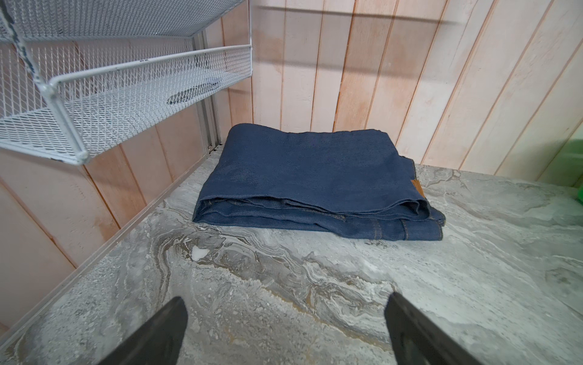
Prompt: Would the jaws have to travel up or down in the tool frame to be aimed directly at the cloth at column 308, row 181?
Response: down

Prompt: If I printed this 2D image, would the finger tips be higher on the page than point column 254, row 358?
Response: yes

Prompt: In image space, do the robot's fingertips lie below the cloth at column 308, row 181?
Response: yes

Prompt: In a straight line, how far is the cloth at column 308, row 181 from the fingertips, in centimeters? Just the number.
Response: 23.2

